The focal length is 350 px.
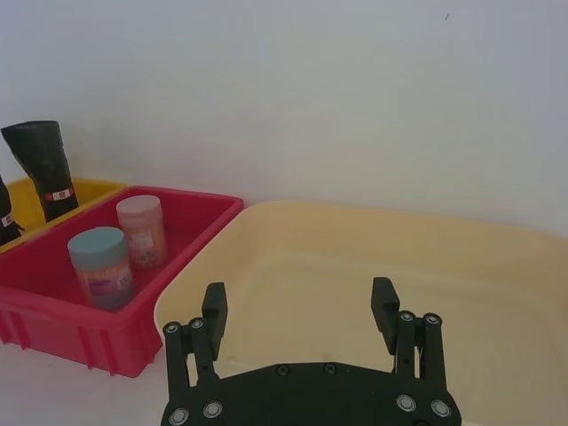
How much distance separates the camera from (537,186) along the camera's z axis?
0.348 meters

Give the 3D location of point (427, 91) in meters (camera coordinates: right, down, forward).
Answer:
(0.143, -0.122, 0.349)

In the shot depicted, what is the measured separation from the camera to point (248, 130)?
423mm

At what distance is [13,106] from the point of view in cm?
49.9

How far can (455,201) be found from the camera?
38.1 centimetres

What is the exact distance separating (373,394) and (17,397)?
1.014 feet

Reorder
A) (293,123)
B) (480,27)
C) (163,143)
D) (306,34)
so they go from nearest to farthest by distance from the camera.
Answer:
(480,27)
(306,34)
(293,123)
(163,143)

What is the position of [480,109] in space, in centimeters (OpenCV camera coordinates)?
(19.1, -10.2, 33.9)

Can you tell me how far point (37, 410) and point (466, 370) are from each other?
1.127 ft

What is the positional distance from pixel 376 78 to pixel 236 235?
0.725 ft

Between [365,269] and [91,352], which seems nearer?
[91,352]

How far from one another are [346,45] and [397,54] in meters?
0.051

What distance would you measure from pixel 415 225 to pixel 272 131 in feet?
0.644

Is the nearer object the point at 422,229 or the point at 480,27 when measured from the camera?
the point at 480,27

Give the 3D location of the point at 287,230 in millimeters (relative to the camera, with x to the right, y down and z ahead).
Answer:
(2, 21, 434)

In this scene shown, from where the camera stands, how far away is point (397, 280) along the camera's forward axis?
394 mm

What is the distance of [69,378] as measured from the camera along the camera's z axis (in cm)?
28.9

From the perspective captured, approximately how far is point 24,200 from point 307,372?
54.7cm

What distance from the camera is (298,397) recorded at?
104mm

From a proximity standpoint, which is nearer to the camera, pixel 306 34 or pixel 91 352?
pixel 91 352

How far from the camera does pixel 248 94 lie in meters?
0.404

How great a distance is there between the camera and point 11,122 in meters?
0.512

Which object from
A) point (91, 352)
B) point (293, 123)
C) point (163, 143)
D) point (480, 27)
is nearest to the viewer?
point (91, 352)
